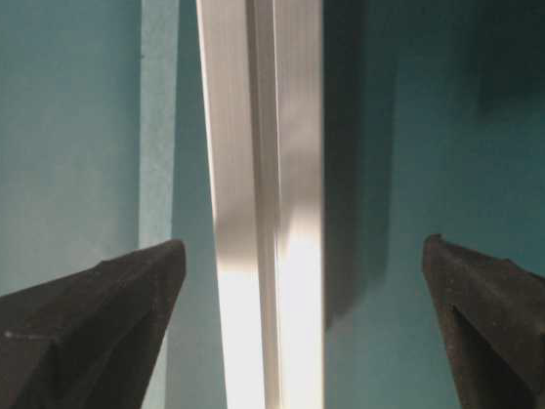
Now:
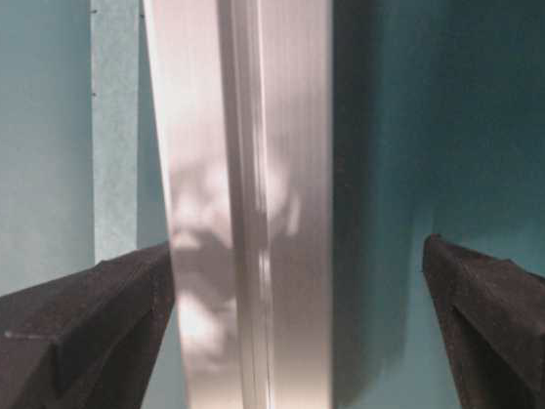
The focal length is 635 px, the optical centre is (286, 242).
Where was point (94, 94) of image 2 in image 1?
[142, 56]
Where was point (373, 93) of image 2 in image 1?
[361, 55]
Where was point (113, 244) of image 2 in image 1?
[155, 178]
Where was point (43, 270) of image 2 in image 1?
[99, 200]
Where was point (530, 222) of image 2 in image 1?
[487, 160]
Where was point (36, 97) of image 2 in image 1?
[97, 59]
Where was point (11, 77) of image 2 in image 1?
[78, 43]
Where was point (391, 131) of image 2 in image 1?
[375, 86]
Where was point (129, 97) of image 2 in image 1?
[170, 59]
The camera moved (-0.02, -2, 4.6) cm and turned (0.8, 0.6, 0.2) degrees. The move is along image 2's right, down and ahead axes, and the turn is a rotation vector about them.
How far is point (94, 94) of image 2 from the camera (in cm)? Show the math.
Same point in image 1: (142, 56)
Lens distortion: small
Without the rotation = (142, 56) rotated by (-0.8, -0.6, -0.2) degrees = (135, 66)
Disparity in x = 135 - 94 = 41 px
Pixels from centre = 135 - 286 = -151 px
Depth = (focal length × move right - pixels from centre × move ahead) / disparity = (635 × (-0.02) - (-151) × 4.6) / 41 = (-12.7 - (-694.6)) / 41 = 681.9 / 41 = 16.6 cm
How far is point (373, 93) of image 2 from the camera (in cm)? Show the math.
Same point in image 1: (361, 55)
Lens distortion: small
Without the rotation = (361, 55) rotated by (-0.8, -0.6, -0.2) degrees = (353, 65)
Disparity in y = 65 - 93 = -28 px
Pixels from centre = 65 - 242 = -177 px
Depth = (focal length × move down - pixels from centre × move ahead) / disparity = (635 × (-2) - (-177) × 4.6) / (-28) = (-1270 - (-814.2)) / (-28) = -455.8 / (-28) = 16.3 cm
